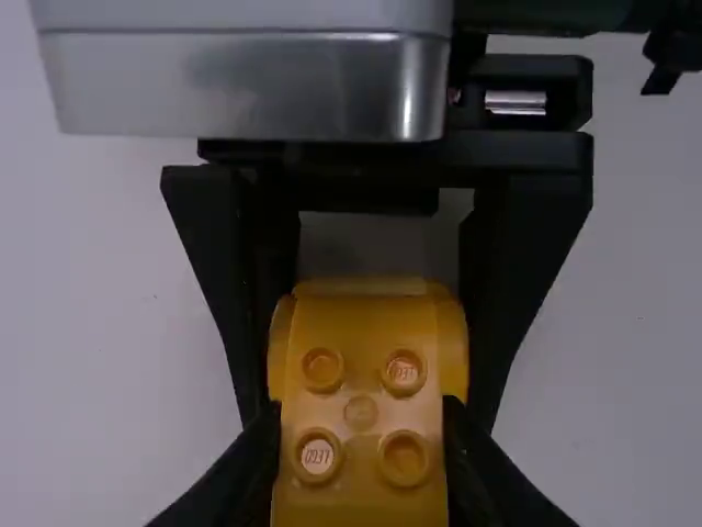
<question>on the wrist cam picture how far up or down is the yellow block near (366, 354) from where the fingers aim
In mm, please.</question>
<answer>17 millimeters up</answer>
